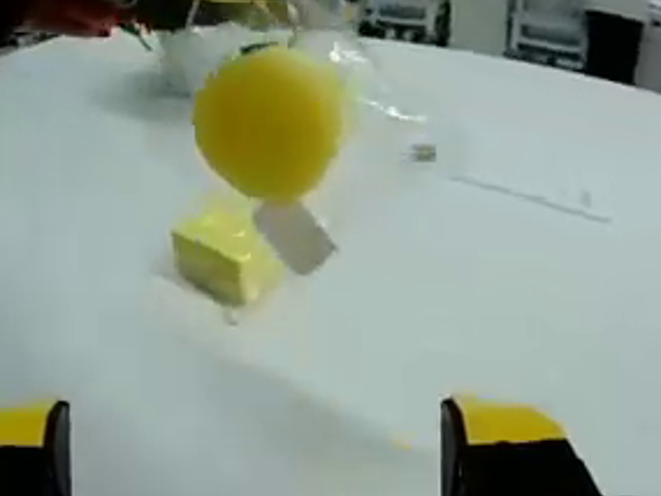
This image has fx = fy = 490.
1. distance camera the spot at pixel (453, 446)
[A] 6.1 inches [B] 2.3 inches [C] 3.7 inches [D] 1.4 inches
[C]
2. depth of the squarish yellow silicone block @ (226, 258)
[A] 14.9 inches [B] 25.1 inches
[A]
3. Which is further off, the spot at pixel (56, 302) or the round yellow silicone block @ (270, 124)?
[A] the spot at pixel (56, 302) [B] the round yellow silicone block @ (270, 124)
[A]
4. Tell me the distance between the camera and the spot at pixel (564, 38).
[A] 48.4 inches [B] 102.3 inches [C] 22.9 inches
[B]
